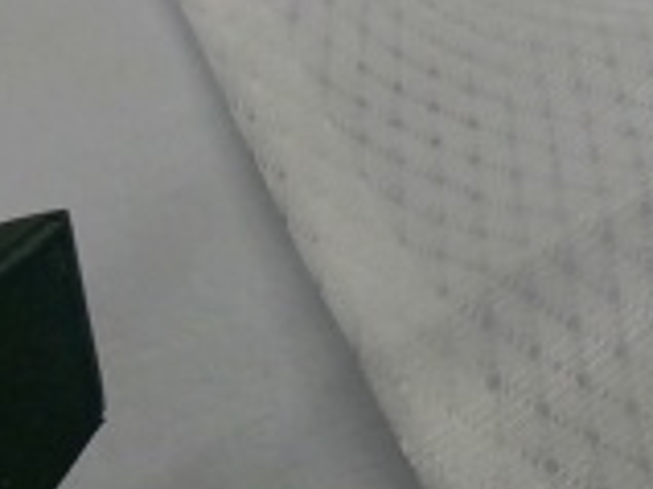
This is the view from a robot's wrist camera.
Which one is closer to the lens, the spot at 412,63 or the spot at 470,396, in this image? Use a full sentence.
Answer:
Checking the spot at 412,63 against the spot at 470,396, the one with less depth is the spot at 470,396.
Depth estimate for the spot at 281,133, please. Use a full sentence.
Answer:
The spot at 281,133 lies at roughly 15.0 centimeters from the camera.
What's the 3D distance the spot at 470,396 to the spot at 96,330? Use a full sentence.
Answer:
In the real scene, the spot at 470,396 and the spot at 96,330 are separated by 5.9 centimeters, point to point.
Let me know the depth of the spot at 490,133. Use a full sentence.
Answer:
The z-distance from the camera to the spot at 490,133 is 14.4 centimeters.
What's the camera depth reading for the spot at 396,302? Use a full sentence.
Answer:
The distance between the lens and the spot at 396,302 is 13.1 centimeters.
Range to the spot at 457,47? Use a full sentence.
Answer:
From the viewpoint of this photo, the spot at 457,47 is 15.4 centimeters away.
